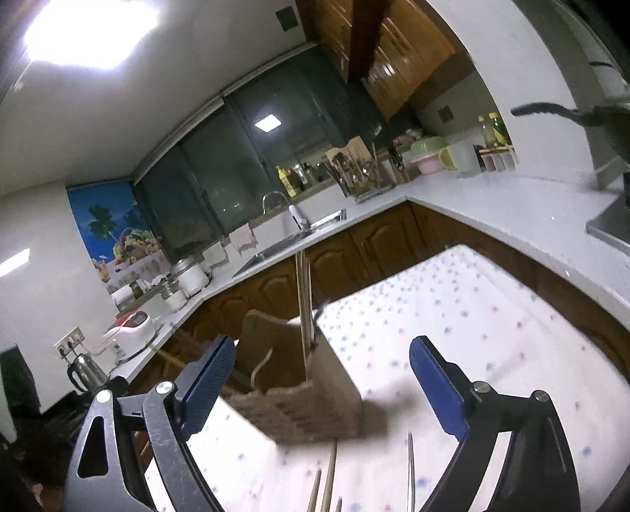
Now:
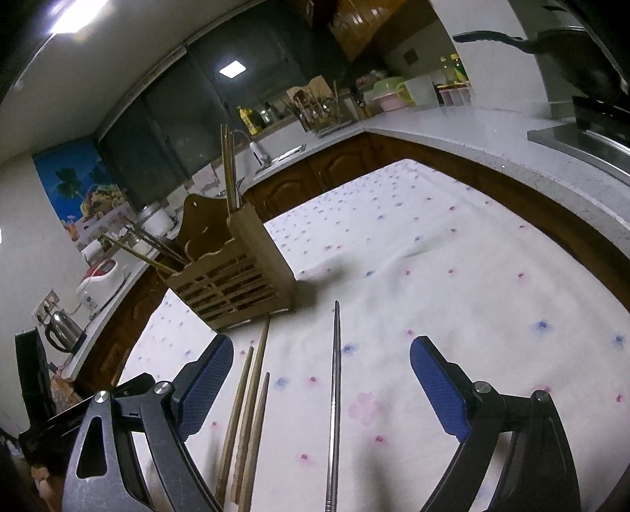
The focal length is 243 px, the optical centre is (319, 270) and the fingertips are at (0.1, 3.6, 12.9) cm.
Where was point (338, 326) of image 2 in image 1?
[411, 459]
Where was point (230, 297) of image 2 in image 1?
[297, 422]
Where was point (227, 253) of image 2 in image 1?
[302, 392]
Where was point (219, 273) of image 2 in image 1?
[288, 405]
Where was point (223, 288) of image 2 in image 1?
[290, 416]
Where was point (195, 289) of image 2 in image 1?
[259, 412]
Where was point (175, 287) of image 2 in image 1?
[235, 406]
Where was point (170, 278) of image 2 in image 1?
[231, 400]
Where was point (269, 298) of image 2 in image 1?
[339, 426]
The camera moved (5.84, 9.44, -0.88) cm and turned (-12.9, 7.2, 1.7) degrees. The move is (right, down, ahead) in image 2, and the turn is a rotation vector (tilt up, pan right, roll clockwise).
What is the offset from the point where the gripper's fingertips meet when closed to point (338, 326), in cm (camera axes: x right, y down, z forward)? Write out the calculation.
Match in image 1: (411, 459)
Lens distortion: too large to triangulate
Depth: about 24.6 cm
Right of the camera = (x - centre x) * depth / focal length = (338 - 319) * 24.6 / 243 = 1.9 cm
Down from the camera = (y - centre y) * depth / focal length = (326 - 270) * 24.6 / 243 = 5.7 cm
From the fingertips = (right, down, depth) - fingertips = (1.9, 5.7, 24.6) - (0.1, 3.6, 12.9) = (1.8, 2.1, 11.7) cm
Would the fingertips close on that exact spot? no
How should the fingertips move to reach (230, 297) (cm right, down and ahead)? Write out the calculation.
Match in image 1: (297, 422)
Lens distortion: too large to triangulate
Depth: about 29.7 cm
Right of the camera: about -11.5 cm
Down from the camera: about 3.5 cm
From the fingertips = (right, down, depth) - fingertips = (-11.5, 3.5, 29.7) - (0.1, 3.6, 12.9) = (-11.6, -0.1, 16.8) cm
Would the fingertips close on that exact spot? no
